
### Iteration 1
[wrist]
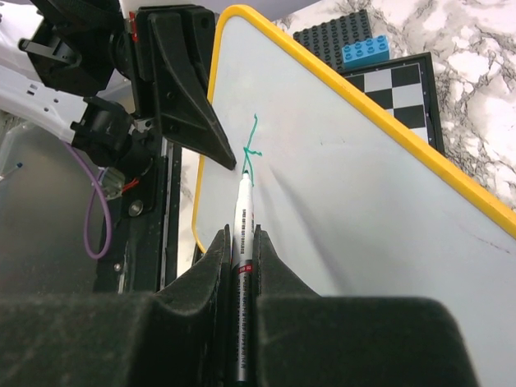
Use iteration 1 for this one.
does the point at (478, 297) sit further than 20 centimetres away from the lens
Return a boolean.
false

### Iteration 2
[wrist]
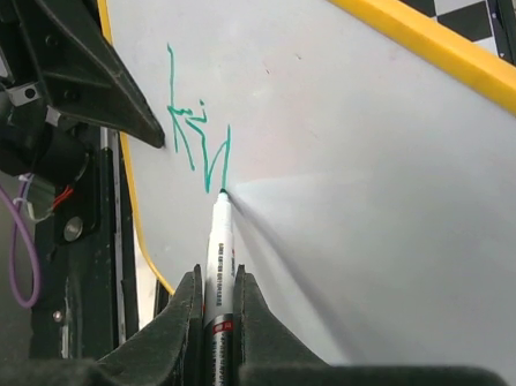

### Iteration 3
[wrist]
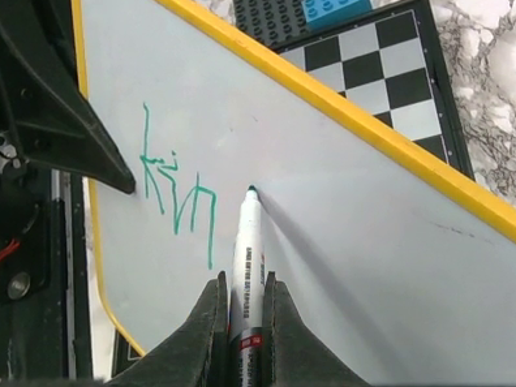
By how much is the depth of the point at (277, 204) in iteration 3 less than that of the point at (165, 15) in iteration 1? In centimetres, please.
3.6
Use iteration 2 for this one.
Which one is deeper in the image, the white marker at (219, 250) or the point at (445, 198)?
white marker at (219, 250)
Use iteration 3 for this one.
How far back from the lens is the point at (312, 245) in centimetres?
19.0
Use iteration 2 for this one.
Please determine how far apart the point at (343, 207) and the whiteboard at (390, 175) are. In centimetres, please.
2.5
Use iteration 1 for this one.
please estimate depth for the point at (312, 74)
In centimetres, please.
16.8
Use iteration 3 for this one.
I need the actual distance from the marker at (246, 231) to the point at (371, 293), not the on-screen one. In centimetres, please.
4.9
